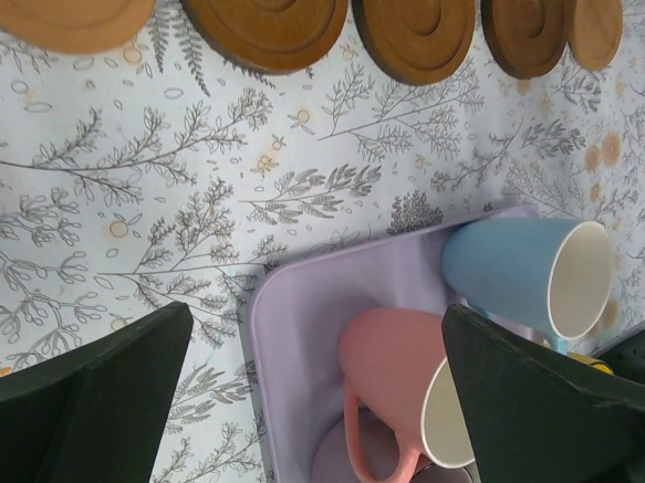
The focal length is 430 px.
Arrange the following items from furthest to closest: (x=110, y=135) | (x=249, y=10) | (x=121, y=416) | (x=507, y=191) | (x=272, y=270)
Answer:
(x=507, y=191) → (x=272, y=270) → (x=249, y=10) → (x=110, y=135) → (x=121, y=416)

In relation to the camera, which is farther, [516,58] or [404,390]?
[516,58]

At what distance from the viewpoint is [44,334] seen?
22.4cm

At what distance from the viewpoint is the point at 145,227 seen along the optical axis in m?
0.244

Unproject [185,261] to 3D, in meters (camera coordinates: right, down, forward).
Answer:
(-0.082, 0.012, 0.257)

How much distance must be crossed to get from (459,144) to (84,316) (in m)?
0.303

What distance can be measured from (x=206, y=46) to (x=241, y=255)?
12.5 centimetres

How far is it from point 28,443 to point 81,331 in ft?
0.612

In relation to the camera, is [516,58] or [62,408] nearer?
[62,408]

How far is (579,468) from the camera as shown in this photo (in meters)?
0.070

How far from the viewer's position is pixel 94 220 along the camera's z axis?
0.755ft

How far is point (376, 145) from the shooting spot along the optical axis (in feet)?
1.046

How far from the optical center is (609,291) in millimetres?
308

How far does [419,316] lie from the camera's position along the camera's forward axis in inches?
11.04

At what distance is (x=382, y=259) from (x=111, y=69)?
214mm

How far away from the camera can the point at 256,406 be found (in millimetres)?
292

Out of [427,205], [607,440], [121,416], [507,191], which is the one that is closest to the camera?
[607,440]

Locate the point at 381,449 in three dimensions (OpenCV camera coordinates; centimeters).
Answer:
(3.8, 13.5, 27.3)

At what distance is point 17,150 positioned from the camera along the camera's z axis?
0.689ft

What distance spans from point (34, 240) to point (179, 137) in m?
0.092

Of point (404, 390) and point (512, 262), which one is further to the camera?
point (512, 262)

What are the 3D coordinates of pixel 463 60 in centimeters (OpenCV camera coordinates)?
(11.0, -14.1, 33.7)

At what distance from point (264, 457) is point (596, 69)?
0.482m
